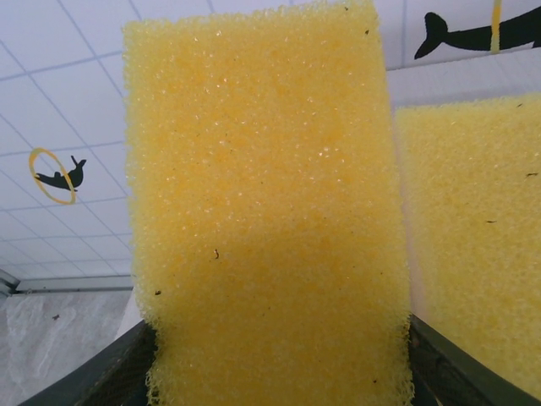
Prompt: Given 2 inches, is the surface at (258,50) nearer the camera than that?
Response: No

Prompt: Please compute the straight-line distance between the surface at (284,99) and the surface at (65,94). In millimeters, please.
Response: Around 338 millimeters

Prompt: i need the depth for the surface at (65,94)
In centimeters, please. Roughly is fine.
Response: Around 33 centimeters

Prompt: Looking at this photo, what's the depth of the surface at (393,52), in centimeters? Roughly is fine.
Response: Around 27 centimeters

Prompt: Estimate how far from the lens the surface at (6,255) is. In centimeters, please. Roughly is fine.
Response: Around 61 centimeters

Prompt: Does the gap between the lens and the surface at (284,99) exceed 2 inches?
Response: Yes

